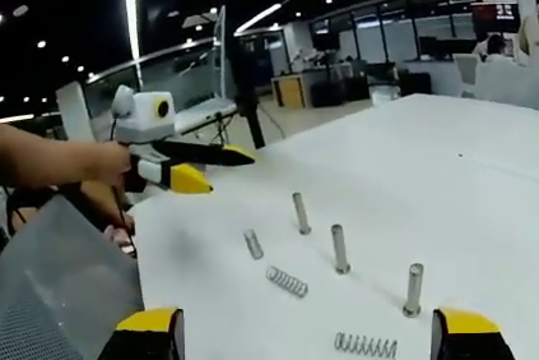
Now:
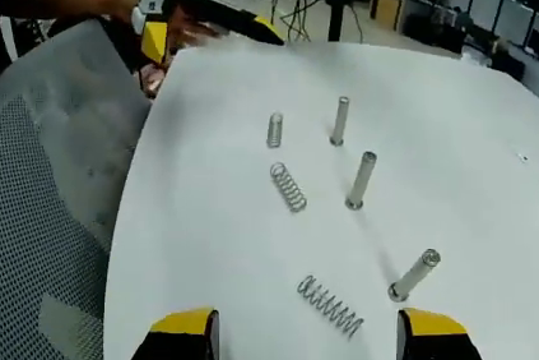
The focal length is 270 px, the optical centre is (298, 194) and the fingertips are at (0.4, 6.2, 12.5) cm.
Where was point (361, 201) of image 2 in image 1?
[347, 264]
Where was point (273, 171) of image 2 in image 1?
[269, 276]
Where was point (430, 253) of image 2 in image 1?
[414, 266]
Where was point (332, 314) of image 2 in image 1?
[371, 351]
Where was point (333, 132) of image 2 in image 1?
[299, 224]
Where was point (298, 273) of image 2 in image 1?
[329, 337]
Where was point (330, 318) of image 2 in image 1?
[370, 354]
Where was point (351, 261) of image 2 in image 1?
[363, 308]
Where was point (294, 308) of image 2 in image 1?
out of view
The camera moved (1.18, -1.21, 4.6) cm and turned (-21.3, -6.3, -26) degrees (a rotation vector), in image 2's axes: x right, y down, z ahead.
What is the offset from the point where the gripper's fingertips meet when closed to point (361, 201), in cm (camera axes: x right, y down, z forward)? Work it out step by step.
In image 1: (347, 264)
Lens distortion: too large to triangulate
Depth by eye ≈ 23.8 cm
Right of the camera = (x − centre x) × depth / focal length = (361 − 298) × 23.8 / 270 = 5.6 cm
Down from the camera = (y − centre y) × depth / focal length = (201 − 194) × 23.8 / 270 = 0.6 cm
From the fingertips = (right, down, depth) − fingertips = (5.6, 0.6, 23.8) − (0.4, 6.2, 12.5) = (5.2, -5.6, 11.3) cm
Between the fingers? no
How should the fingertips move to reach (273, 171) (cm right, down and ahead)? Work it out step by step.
In image 1: (269, 276)
Lens distortion: too large to triangulate
Depth by eye ≈ 25.6 cm
Right of the camera = (x − centre x) × depth / focal length = (273 − 298) × 25.6 / 270 = -2.4 cm
Down from the camera = (y − centre y) × depth / focal length = (171 − 194) × 25.6 / 270 = -2.2 cm
From the fingertips = (right, down, depth) − fingertips = (-2.4, -2.2, 25.6) − (0.4, 6.2, 12.5) = (-2.8, -8.4, 13.1) cm
Between the fingers? no
